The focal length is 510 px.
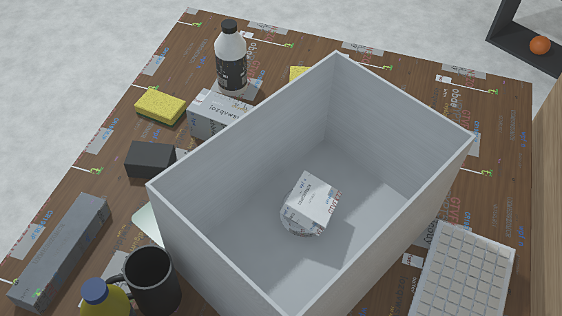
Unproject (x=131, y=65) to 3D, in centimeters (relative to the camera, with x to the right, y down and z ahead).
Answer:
(-60.2, -37.3, 205.4)

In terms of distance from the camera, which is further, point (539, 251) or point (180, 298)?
point (539, 251)

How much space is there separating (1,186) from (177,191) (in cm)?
123.6

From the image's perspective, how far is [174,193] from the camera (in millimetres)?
709

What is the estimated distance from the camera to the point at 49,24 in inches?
86.72

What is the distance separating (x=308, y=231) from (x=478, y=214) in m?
0.309

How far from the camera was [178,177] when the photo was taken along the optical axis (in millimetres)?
692

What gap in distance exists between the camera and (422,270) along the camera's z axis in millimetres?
819

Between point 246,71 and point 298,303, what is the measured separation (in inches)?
19.13

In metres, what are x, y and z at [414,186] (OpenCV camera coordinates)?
(0.230, 0.050, 0.877)

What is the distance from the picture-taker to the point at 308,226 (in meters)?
0.809

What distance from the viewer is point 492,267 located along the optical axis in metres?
0.818

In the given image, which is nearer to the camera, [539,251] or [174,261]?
[174,261]

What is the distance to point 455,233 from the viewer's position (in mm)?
856

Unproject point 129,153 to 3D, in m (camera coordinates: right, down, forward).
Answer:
(-0.271, -0.007, 0.910)

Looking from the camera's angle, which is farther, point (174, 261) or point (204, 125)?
point (204, 125)

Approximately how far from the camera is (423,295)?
30.93 inches

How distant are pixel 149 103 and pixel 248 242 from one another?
1.182 feet

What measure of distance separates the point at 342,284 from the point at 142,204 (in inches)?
16.72

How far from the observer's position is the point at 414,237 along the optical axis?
83.6 centimetres

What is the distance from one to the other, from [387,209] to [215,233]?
11.86 inches
